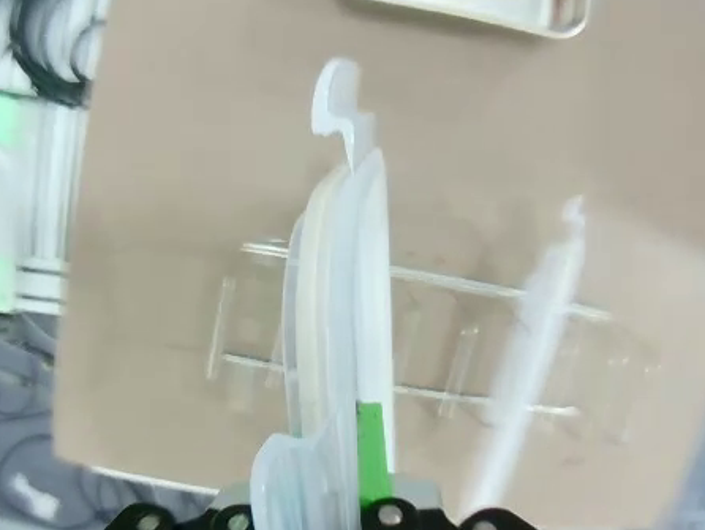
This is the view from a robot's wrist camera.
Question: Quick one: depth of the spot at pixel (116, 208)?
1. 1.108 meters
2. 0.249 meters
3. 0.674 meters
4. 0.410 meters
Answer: 4. 0.410 meters

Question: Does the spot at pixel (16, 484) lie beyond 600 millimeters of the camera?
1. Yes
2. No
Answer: 1. Yes

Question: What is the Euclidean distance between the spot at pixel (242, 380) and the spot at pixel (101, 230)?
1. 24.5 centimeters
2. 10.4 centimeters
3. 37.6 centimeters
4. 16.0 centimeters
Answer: 4. 16.0 centimeters

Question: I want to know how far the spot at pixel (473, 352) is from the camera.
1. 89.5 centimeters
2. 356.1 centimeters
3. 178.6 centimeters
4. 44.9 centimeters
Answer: 4. 44.9 centimeters

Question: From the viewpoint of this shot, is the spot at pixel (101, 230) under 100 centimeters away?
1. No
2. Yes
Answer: 2. Yes

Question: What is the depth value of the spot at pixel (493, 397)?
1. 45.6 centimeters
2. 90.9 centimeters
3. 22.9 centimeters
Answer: 1. 45.6 centimeters

